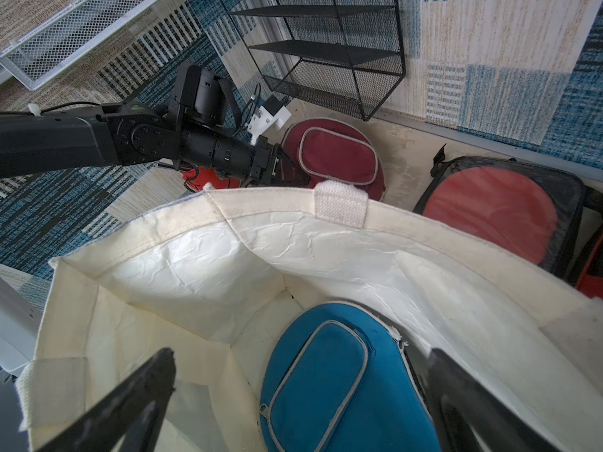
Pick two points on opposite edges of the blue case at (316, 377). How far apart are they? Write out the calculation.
Actual size ≈ 19.3 cm
Edges: (264, 377), (413, 377)
Size in pixels = 413 − 264 = 149 px
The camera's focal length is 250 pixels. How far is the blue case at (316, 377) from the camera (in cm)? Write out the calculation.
Distance = focal length × actual size / size in pixels = 250 × 19.3 / 149 = 32.4 cm
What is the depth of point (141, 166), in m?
0.66
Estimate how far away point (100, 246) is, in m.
0.22
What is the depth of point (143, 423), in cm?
7.6
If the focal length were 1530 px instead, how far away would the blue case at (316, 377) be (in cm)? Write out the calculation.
Distance = focal length × actual size / size in pixels = 1530 × 19.3 / 149 = 198.2 cm
